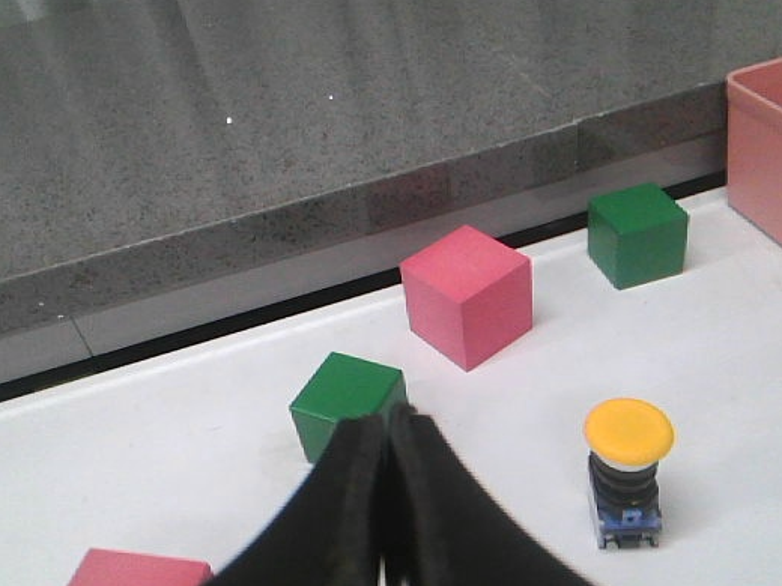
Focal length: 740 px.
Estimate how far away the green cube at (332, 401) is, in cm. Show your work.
Physical span ~ 6.2 cm
Opposite edges: (295, 426), (386, 365)
Span in the image = sqrt((386 - 295)**2 + (426 - 365)**2) = 110 px
Distance from the camera = focal length * physical span / span in the image = 740 * 6.2 / 110 = 41.7 cm
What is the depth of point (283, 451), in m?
0.449
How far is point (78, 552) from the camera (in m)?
0.414
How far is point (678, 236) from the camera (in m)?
0.498
